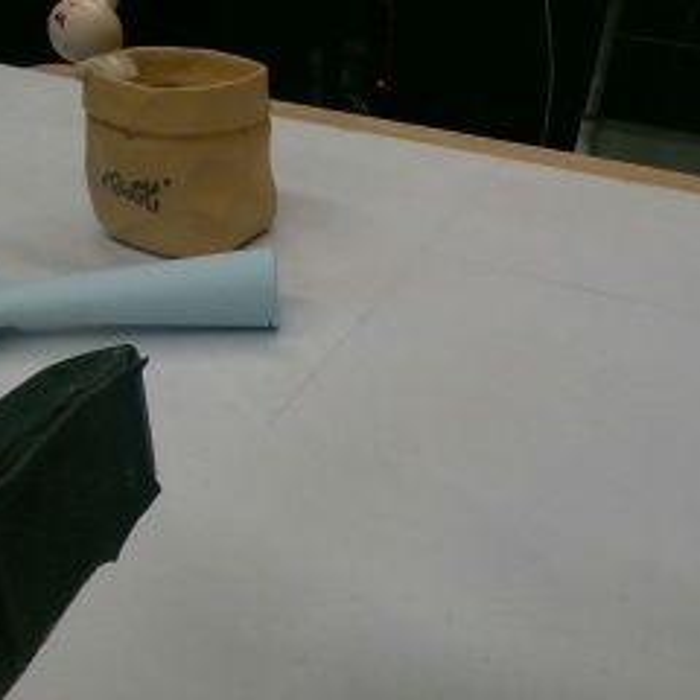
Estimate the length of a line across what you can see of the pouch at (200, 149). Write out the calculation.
Real size ≈ 7.9 cm
Endpoints: (85, 154), (268, 147)
Size in the image = sqrt((268 - 85)^2 + (154 - 147)^2) = 183 px
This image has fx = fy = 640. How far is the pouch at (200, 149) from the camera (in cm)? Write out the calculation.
Distance from the camera = focal length * real size / size in the image = 640 * 7.9 / 183 = 27.6 cm
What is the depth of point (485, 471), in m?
0.19
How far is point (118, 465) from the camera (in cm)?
7.9
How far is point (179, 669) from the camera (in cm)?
13.9
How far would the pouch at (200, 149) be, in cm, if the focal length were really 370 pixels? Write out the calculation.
Distance from the camera = focal length * real size / size in the image = 370 * 7.9 / 183 = 16.0 cm
